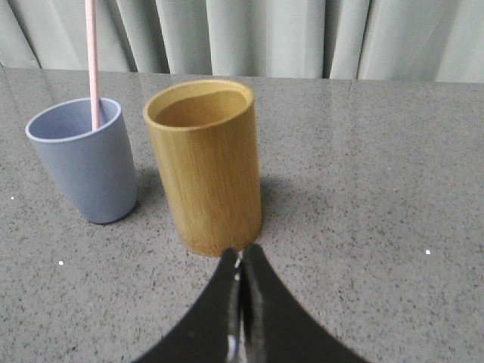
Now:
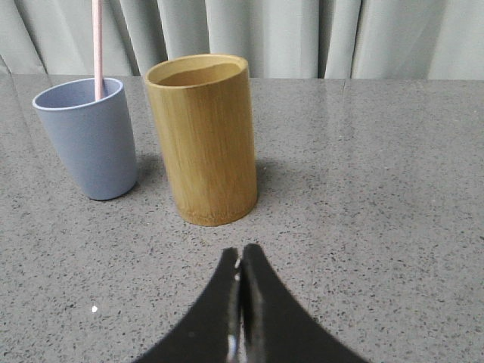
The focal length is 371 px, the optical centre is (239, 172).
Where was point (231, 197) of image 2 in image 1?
[235, 229]
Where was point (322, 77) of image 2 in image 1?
[327, 77]
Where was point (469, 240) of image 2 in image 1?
[480, 277]
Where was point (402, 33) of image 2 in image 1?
[412, 33]
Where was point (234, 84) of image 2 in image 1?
[240, 121]
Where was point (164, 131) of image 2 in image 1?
[165, 168]
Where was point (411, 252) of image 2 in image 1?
[421, 291]
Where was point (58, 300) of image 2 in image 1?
[60, 342]
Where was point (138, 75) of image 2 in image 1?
[135, 71]
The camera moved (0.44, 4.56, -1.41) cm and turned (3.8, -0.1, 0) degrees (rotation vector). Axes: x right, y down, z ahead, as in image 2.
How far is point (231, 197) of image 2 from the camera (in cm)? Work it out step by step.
Match in image 1: (235, 229)
Lens distortion: small
Without the rotation = (235, 229) rotated by (-3.8, 0.1, 0) degrees = (236, 254)
Shift in y = 254 − 197 = 57 px
Pixels from centre = 254 − 172 = 82 px
Depth = (focal length × move down − pixels from centre × move ahead) ÷ shift = (371 × 4.56 − 82 × (-1.41)) ÷ 57 = (1691.76 − (-115.62)) ÷ 57 = 1807.38 ÷ 57 = 31.7 cm
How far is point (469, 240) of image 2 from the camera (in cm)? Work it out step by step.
Match in image 1: (480, 277)
Lens distortion: small
Without the rotation = (480, 277) rotated by (-3.8, 0.1, 0) degrees = (486, 304)
Shift in y = 304 − 240 = 64 px
Pixels from centre = 304 − 172 = 132 px
Depth = (focal length × move down − pixels from centre × move ahead) ÷ shift = (371 × 4.56 − 132 × (-1.41)) ÷ 64 = (1691.76 − (-186.12)) ÷ 64 = 1877.88 ÷ 64 = 29.3 cm
